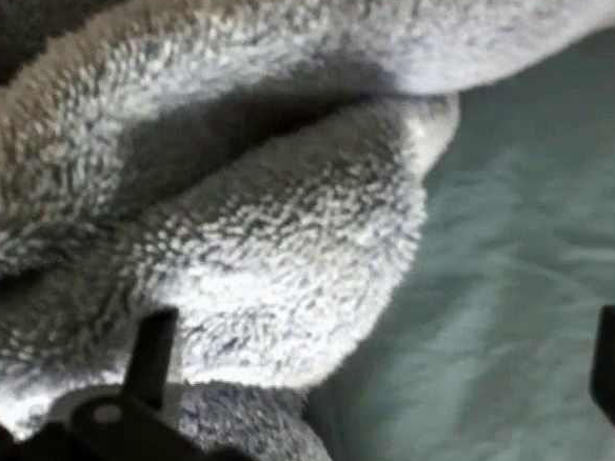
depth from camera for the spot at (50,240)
About 14.4 centimeters from the camera.
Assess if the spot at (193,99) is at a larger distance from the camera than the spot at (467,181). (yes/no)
No
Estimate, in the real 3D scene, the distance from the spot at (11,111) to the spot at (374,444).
About 17.7 centimeters.
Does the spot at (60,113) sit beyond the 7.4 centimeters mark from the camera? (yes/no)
Yes
